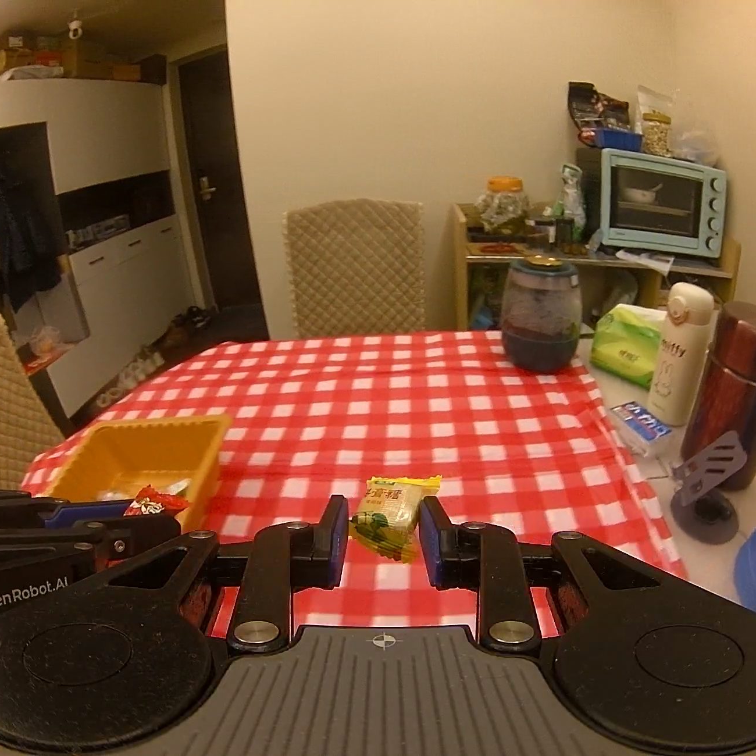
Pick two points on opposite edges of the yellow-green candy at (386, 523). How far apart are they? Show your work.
Physical span: about 2.9 cm
Edge pixels: (376, 553), (404, 477)
Span in the image = sqrt((404 - 376)^2 + (553 - 477)^2) = 81 px
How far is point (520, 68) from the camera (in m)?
1.111
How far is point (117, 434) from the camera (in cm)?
49.9
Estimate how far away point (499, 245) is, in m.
1.192
